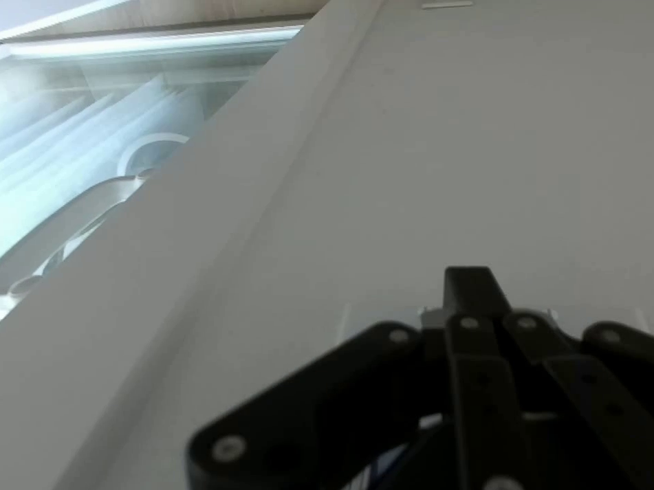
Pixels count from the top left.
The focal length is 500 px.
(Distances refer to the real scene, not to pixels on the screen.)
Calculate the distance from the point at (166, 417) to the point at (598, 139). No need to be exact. Just about 291mm.
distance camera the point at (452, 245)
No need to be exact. 238mm.
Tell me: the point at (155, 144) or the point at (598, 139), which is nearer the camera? The point at (598, 139) is closer to the camera.
